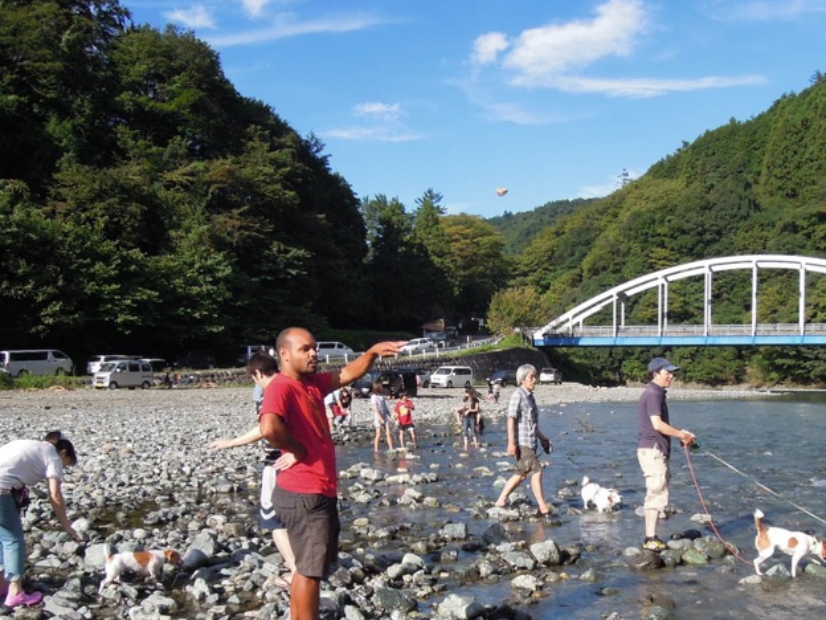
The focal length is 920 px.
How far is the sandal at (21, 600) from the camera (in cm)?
612.0
